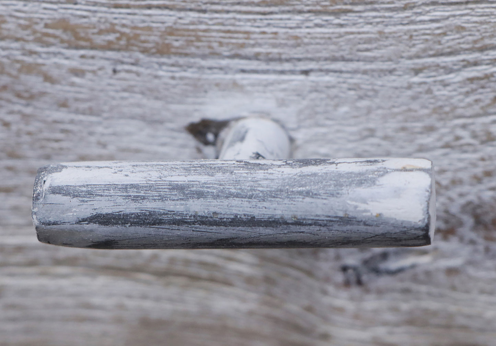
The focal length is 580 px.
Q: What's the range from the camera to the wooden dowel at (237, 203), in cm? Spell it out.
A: Nine centimetres.
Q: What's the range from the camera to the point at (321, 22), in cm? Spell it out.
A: Twelve centimetres.
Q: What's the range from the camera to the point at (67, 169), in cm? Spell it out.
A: Ten centimetres.
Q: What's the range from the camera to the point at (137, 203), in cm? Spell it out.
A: Nine centimetres.
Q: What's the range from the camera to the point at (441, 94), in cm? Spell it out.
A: Thirteen centimetres.
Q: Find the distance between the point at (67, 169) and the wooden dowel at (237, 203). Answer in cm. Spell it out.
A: Three centimetres.
